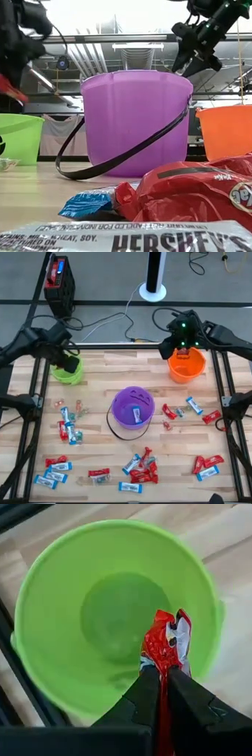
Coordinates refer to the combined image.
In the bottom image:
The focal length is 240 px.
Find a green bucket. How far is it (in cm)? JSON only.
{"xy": [50, 587], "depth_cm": 19.2}
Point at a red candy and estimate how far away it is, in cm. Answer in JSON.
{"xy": [165, 644], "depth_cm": 11.5}
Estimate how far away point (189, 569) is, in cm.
17.7
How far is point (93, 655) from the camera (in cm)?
27.0
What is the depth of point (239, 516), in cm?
27.3
